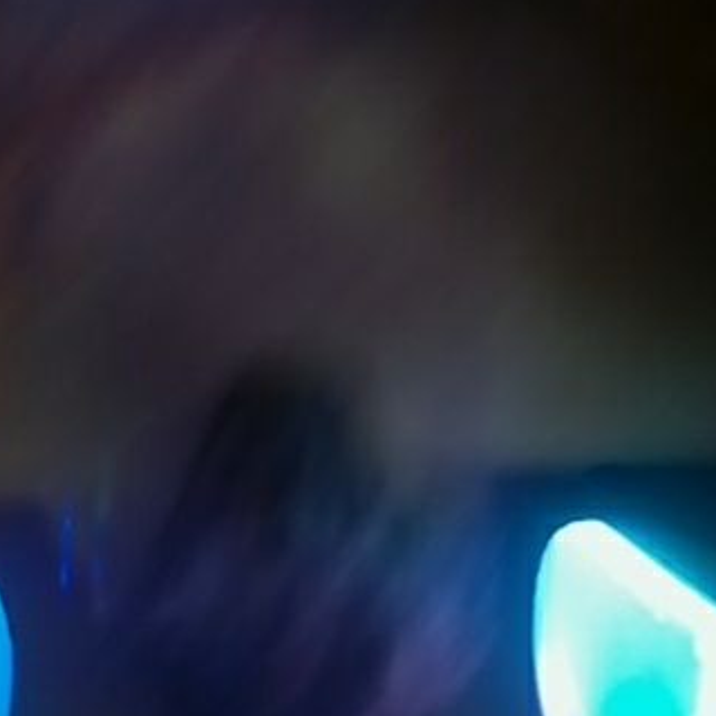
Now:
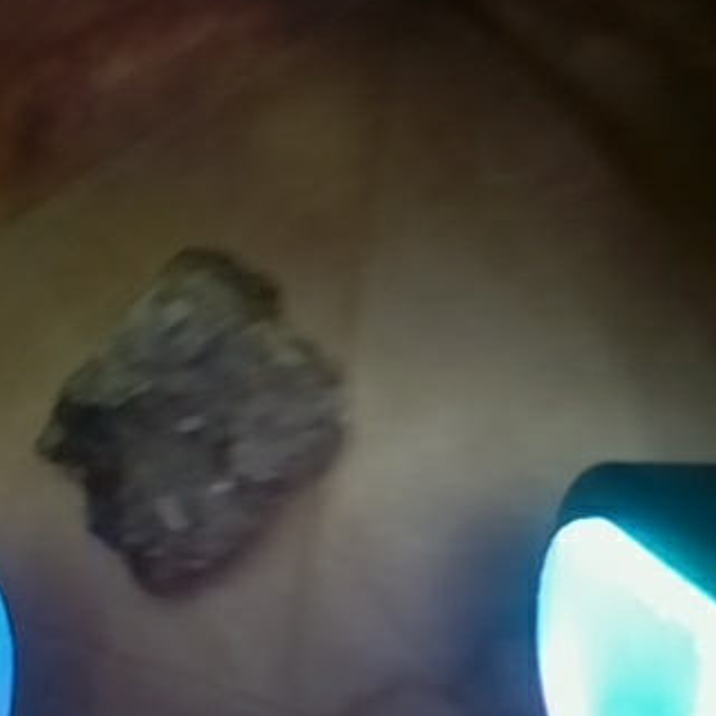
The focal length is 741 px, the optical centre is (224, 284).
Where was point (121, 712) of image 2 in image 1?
out of view
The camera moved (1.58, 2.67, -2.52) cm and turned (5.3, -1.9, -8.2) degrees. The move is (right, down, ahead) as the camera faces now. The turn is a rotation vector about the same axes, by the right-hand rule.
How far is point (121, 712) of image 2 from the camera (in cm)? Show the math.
Match in image 1: out of view, so can't triangulate
Depth ≈ 8.7 cm
